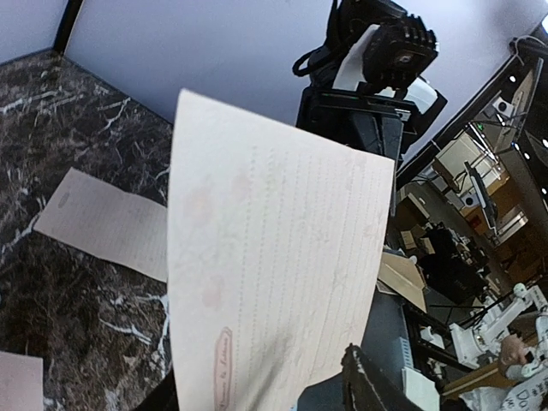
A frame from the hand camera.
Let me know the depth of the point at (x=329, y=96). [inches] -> About 8.0in
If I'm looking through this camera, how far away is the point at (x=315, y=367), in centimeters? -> About 14.9cm
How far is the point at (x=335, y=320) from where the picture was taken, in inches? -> About 5.8in
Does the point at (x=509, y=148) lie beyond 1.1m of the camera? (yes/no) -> No
